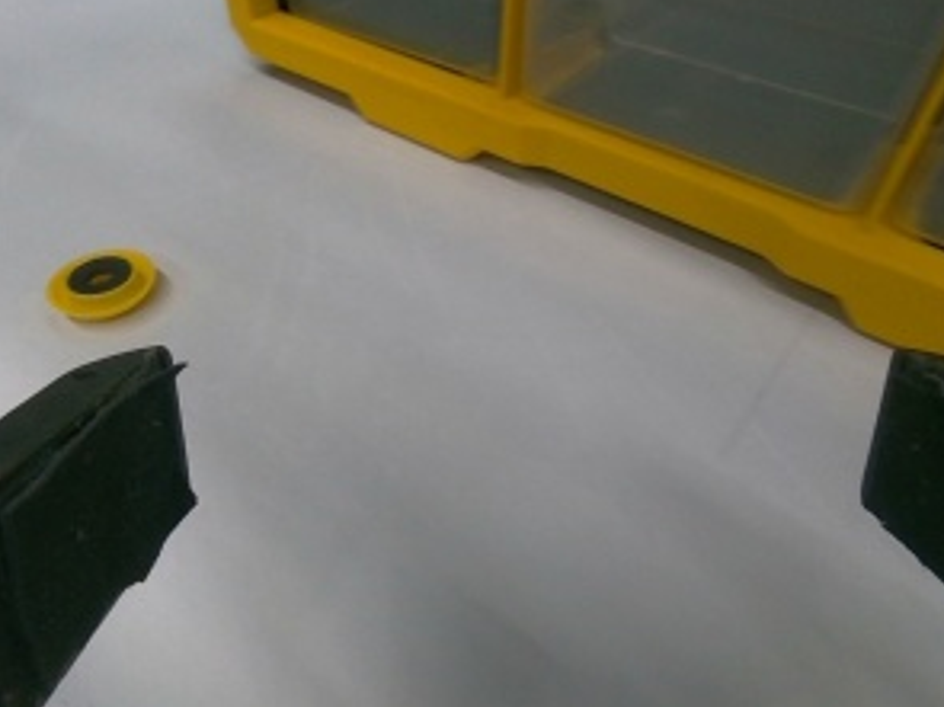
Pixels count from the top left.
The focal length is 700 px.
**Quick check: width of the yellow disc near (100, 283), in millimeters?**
Close to 29 mm.

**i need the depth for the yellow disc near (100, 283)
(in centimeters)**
20 cm from the camera.

